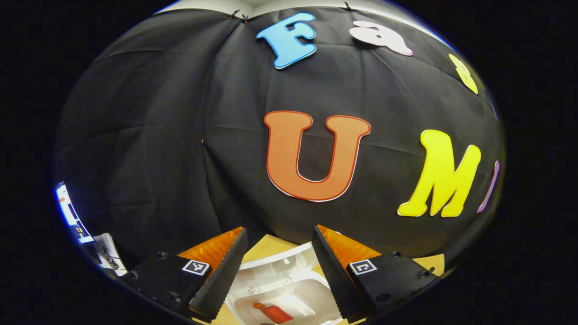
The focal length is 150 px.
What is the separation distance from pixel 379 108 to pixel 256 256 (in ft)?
2.63

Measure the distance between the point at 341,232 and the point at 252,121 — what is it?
517mm

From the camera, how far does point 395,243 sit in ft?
1.17

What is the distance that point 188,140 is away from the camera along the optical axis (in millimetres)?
507

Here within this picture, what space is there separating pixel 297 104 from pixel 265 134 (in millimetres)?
148

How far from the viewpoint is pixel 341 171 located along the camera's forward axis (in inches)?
15.83

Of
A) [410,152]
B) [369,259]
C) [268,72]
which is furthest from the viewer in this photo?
[268,72]

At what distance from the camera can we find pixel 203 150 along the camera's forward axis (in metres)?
0.56

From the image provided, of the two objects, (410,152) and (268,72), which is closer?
(410,152)

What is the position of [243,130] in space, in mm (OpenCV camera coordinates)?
(-156, -125, 495)

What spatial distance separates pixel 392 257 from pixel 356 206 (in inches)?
14.58

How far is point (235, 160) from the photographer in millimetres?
520

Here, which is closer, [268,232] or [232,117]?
[232,117]

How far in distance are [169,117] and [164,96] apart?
107 mm

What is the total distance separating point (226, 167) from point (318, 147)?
34.8cm

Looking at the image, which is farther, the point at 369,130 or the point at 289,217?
the point at 289,217

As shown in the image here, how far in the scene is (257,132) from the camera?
48.3 cm

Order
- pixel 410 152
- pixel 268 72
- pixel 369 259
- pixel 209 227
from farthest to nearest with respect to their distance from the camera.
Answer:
pixel 209 227
pixel 268 72
pixel 410 152
pixel 369 259

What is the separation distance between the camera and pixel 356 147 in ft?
1.25

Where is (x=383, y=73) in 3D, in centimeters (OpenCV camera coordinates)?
(28.5, -30.7, 31.0)

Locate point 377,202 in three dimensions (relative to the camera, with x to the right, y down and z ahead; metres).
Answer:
(0.257, 0.129, 0.372)

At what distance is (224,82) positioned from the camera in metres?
0.49

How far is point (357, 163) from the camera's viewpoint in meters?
0.38
